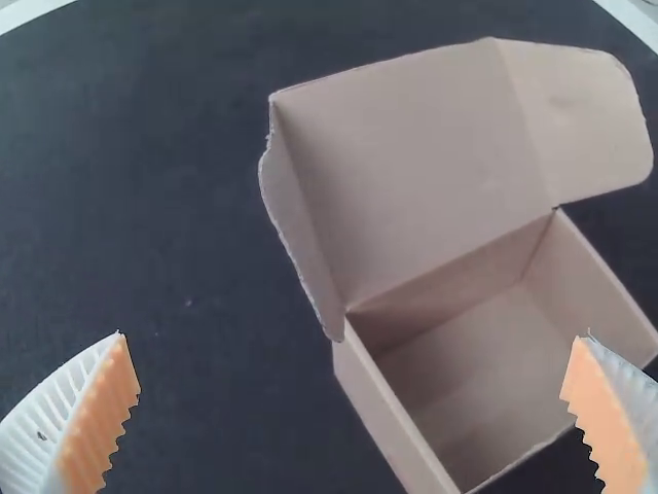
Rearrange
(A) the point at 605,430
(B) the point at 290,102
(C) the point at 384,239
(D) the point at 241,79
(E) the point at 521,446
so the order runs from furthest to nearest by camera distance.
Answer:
(D) the point at 241,79, (E) the point at 521,446, (C) the point at 384,239, (B) the point at 290,102, (A) the point at 605,430

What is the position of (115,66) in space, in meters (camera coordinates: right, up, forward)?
(-0.284, 0.226, 0.582)

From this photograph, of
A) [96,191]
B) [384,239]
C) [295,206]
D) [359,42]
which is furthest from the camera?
[359,42]

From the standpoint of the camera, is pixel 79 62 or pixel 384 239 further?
pixel 79 62

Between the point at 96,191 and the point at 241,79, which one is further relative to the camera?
the point at 241,79

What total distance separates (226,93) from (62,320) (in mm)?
288

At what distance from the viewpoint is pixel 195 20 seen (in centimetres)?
63.9

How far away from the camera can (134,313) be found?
40.4 centimetres

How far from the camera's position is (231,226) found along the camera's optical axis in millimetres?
454

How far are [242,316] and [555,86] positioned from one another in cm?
27.2

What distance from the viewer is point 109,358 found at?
11.3 centimetres

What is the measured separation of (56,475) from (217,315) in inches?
13.06

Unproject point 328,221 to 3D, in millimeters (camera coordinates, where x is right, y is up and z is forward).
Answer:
(-14, 19, 308)

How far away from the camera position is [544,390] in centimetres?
38.3

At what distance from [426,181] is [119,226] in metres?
0.27

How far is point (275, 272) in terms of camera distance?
0.43 meters

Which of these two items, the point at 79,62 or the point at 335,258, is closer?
the point at 335,258

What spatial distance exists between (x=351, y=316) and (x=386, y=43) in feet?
1.33

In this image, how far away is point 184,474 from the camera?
0.34 metres

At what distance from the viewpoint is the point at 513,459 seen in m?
0.35

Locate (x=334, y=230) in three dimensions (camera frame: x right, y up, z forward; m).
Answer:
(-0.011, 0.015, 0.310)

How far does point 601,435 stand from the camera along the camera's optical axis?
10.3cm

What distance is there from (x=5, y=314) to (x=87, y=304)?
0.09 meters
